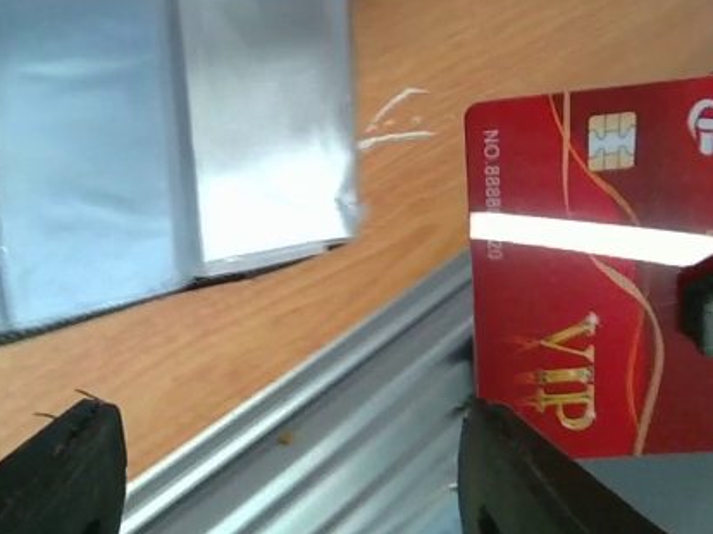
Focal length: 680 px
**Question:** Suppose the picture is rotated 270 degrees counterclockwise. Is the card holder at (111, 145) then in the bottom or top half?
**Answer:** top

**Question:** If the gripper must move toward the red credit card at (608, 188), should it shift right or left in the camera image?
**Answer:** right

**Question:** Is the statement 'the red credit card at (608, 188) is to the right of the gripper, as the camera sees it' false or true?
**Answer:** true

